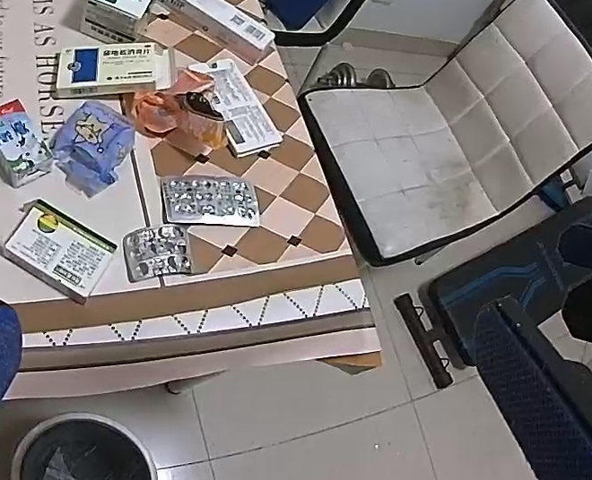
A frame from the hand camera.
> Given the bin at (86, 477) and the milk carton at (13, 143), return the one closer to the camera.
(A) the milk carton
(B) the bin
A
> At what distance from the camera does the surface at (170, 262) appear?
(A) 70.6 cm
(B) 100.4 cm
(C) 49.6 cm
C
> how far is it the bin at (86, 477) to the milk carton at (13, 143)
(A) 75.6 cm
(B) 119.9 cm
A
> In this image, is the surface at (296, 315) over 30 cm away from the camera?
(A) Yes
(B) No
A
